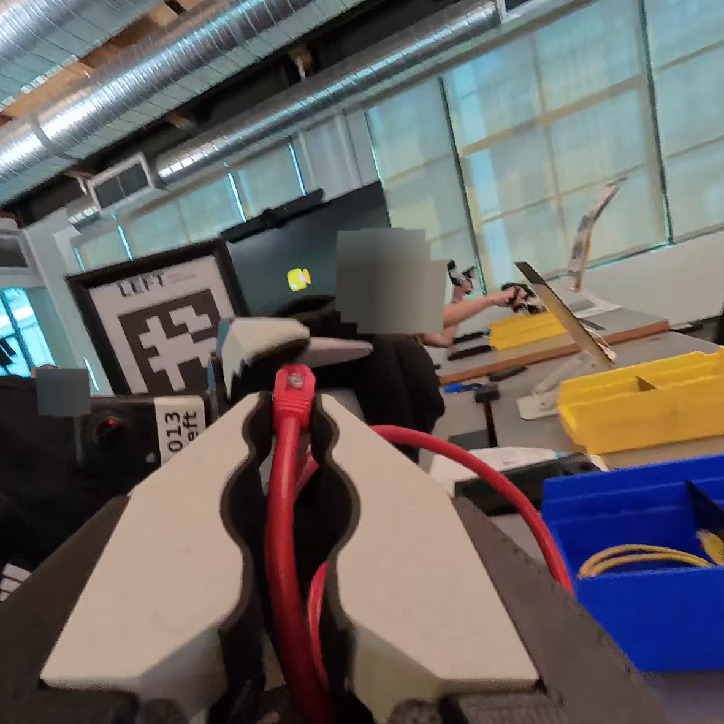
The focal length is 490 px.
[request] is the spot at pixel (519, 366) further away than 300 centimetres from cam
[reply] no
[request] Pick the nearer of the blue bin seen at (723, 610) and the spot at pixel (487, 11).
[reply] The blue bin seen at (723, 610), I think.
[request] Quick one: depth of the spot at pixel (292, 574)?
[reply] Estimated at 4.1 inches.
